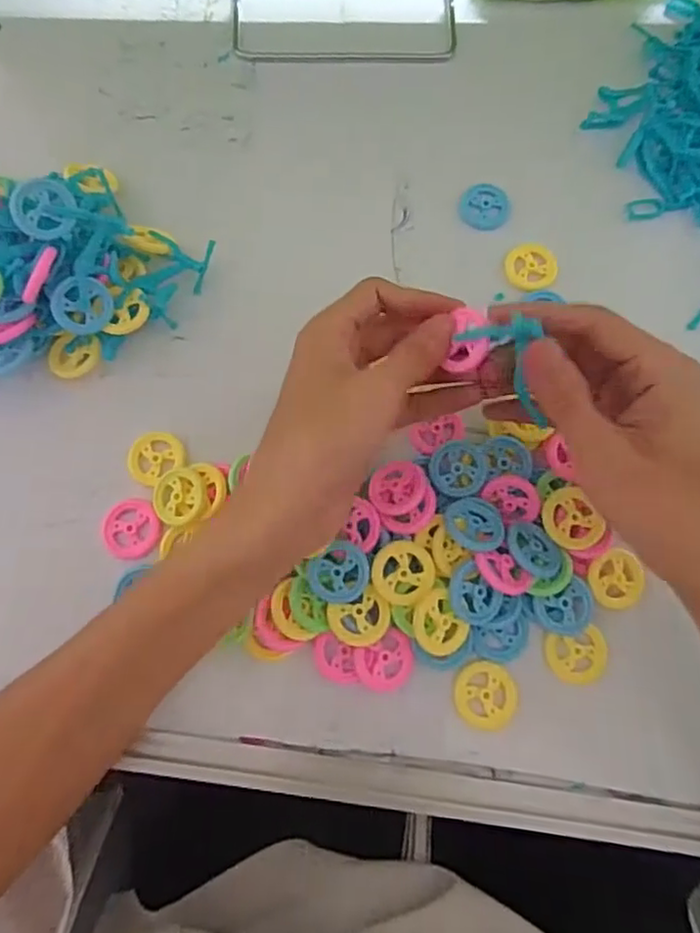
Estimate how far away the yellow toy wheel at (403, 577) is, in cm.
29.7
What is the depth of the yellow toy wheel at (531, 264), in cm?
36.4
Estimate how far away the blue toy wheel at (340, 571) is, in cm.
29.6
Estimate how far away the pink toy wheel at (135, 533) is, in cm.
32.0
